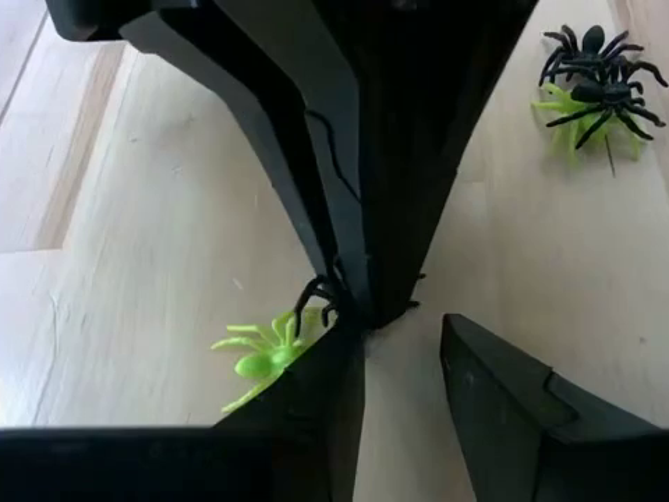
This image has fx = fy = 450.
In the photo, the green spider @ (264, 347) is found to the left of the gripper.
